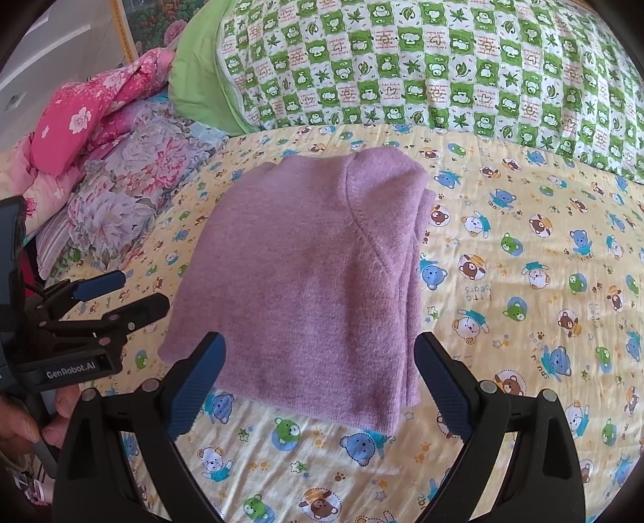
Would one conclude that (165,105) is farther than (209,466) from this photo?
Yes

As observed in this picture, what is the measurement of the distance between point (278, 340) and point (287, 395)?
0.132 feet

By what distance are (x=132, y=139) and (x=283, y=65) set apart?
42.7 centimetres

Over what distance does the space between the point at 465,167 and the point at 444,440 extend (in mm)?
324

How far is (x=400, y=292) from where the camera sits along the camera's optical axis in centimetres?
16.4

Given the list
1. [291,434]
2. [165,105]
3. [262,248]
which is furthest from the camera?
[165,105]

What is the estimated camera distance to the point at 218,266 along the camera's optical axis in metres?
0.211

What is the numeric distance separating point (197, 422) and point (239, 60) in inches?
23.57

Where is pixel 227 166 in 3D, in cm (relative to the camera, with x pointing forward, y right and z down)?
(47.2, -19.8, -19.9)

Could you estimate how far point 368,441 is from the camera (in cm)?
15.2

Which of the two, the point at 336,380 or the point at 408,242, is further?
the point at 408,242

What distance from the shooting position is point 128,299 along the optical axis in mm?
317

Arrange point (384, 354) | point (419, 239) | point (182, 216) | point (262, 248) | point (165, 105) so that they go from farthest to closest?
point (165, 105) → point (182, 216) → point (419, 239) → point (262, 248) → point (384, 354)

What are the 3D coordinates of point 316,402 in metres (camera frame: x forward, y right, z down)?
(0.148, -0.003, 0.094)

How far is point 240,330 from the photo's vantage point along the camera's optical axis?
181 mm

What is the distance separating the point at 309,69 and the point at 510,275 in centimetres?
44.7

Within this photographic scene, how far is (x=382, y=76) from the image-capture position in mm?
321

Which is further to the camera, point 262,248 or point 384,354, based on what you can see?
point 262,248

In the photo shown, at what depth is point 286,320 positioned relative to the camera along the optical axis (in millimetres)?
173

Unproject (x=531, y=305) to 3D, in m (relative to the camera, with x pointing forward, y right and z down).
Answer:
(0.174, 0.201, 0.041)

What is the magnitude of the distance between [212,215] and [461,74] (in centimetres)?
41.0

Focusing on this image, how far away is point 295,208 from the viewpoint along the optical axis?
0.787 ft

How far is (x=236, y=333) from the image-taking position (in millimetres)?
182
